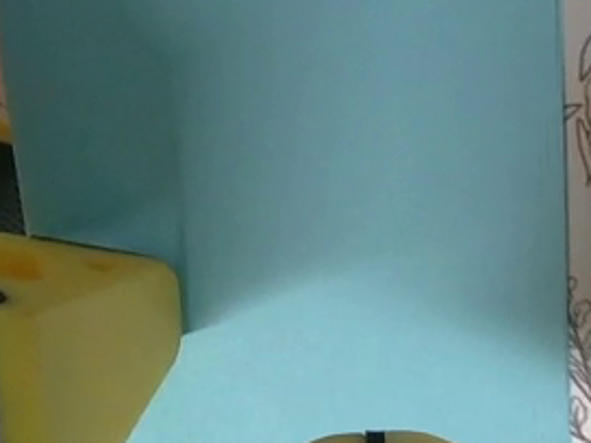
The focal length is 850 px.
How far away does the spot at pixel (253, 326) sit from the point where this was shot? -> About 5.1 inches from the camera.
How far is the spot at pixel (237, 77) from me, looking through this camera? -> Looks like 4.7 inches.
Tell me the distance from the viewpoint to the spot at pixel (214, 44). -> Maybe 4.8 inches.
